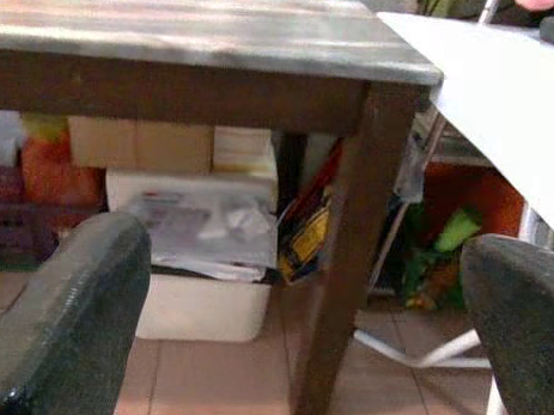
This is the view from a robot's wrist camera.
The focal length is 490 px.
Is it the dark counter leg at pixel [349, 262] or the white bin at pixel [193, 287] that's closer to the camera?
The dark counter leg.
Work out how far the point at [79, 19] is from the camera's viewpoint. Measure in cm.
Roughly 52.7 cm.
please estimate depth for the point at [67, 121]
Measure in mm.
Roughly 1075 mm.
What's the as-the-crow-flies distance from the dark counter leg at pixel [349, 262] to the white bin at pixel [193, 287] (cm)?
Roughly 38.1 cm.
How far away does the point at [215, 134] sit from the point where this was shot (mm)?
Roughly 1102 mm.
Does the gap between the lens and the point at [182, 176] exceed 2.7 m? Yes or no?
No.
